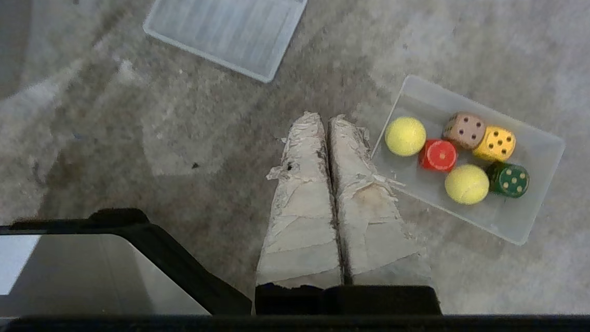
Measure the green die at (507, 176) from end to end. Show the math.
Real size ≈ 5.2 cm
Opposite edges: (504, 195), (510, 163)
Apparent size = √((510 - 504)² + (195 - 163)²) = 33 px
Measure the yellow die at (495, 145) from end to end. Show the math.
Real size ≈ 5.5 cm
Opposite edges: (488, 159), (504, 129)
Apparent size = √((504 - 488)² + (159 - 129)²) = 34 px
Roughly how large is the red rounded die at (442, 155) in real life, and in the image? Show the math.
Real size ≈ 5.8 cm
Opposite edges: (420, 152), (456, 158)
Apparent size = √((456 - 420)² + (158 - 152)²) = 36 px
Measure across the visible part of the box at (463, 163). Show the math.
Real size ≈ 18.5 cm
Opposite edges: (443, 210), (487, 107)
Apparent size = √((487 - 443)² + (210 - 107)²) = 112 px
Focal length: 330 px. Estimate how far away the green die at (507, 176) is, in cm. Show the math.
Depth = focal length · real size / apparent size = 330 · 5.2 / 33 = 52.0 cm
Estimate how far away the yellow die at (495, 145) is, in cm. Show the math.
Depth = focal length · real size / apparent size = 330 · 5.5 / 34 = 53.4 cm
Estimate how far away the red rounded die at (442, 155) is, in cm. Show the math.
Depth = focal length · real size / apparent size = 330 · 5.8 / 36 = 53.2 cm
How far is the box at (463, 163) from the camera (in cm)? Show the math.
Depth = focal length · real size / apparent size = 330 · 18.5 / 112 = 54.5 cm
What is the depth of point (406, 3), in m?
0.62
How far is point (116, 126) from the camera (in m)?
0.64
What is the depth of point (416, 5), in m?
0.62
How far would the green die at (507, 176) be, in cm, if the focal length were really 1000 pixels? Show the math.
Depth = focal length · real size / apparent size = 1000 · 5.2 / 33 = 157.6 cm
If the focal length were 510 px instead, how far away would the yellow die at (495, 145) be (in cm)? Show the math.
Depth = focal length · real size / apparent size = 510 · 5.5 / 34 = 82.5 cm
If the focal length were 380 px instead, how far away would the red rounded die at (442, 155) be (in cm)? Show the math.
Depth = focal length · real size / apparent size = 380 · 5.8 / 36 = 61.2 cm
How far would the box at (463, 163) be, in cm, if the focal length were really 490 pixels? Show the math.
Depth = focal length · real size / apparent size = 490 · 18.5 / 112 = 80.9 cm
